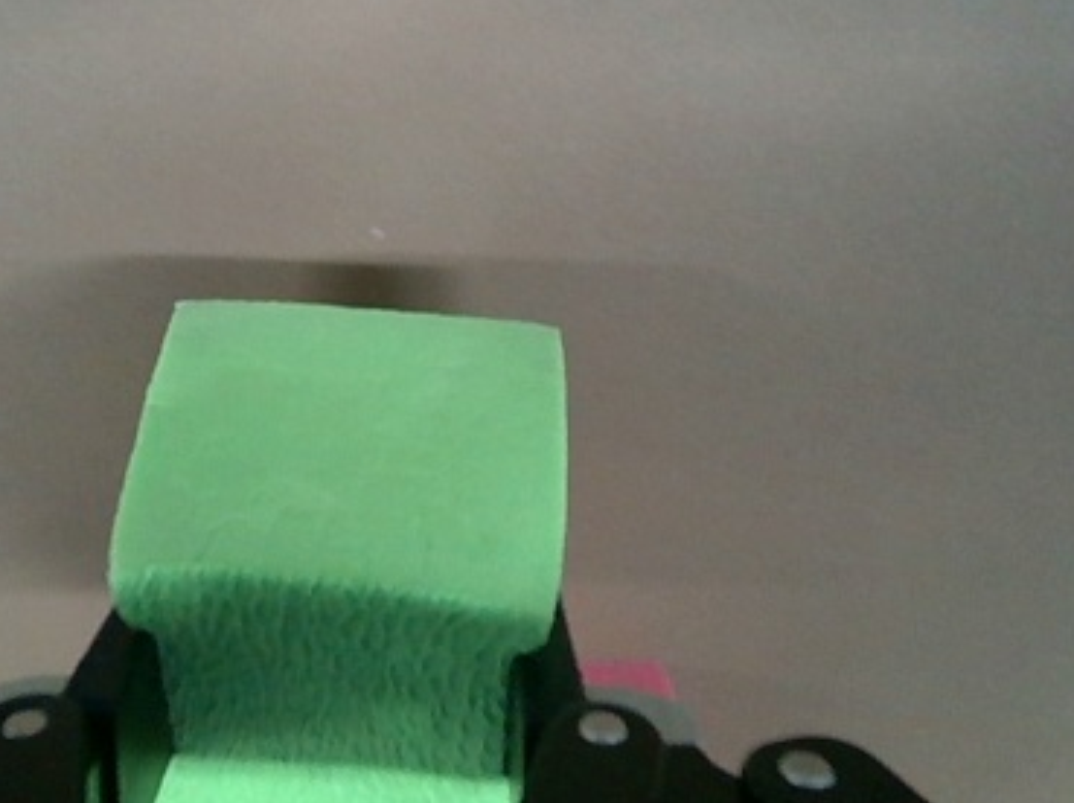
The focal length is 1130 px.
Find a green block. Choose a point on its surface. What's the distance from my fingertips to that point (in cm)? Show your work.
Where the fingertips would meet: at (342, 665), depth ≈ 16.4 cm
Green block: at (341, 519), depth ≈ 13.7 cm
Ahead = object depth - fingertip depth = 13.7 - 16.4 = -2.7 cm
Right of the fingertips ≈ 0.2 cm
Down from the fingertips ≈ -2.8 cm
Distance = √(ahead² + right² + down²) = √((-2.7)² + 0.2² + (-2.8)²) = 3.9 cm
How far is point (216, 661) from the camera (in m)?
0.136
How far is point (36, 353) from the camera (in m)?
0.215
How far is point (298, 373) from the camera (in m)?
0.162
